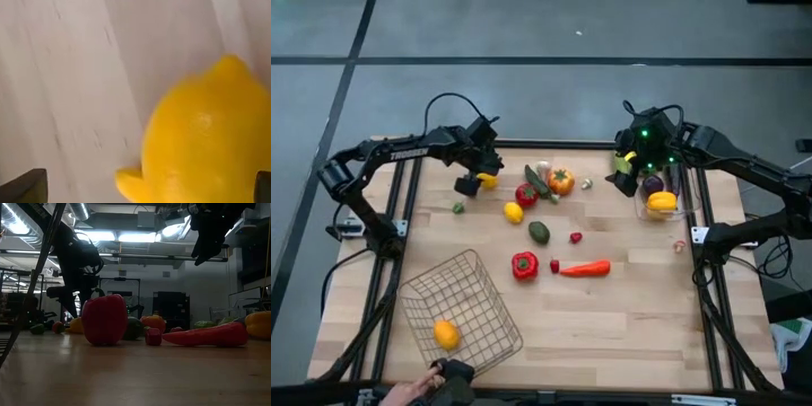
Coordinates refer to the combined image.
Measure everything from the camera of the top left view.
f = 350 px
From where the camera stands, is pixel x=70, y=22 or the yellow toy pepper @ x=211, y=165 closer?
The yellow toy pepper @ x=211, y=165
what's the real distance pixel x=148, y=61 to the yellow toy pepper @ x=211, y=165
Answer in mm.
About 68mm
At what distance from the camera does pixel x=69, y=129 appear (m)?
About 0.187m
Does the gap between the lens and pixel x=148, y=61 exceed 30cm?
Nope
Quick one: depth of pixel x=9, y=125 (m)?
About 0.200m
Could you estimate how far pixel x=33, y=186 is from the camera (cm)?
About 8.6cm
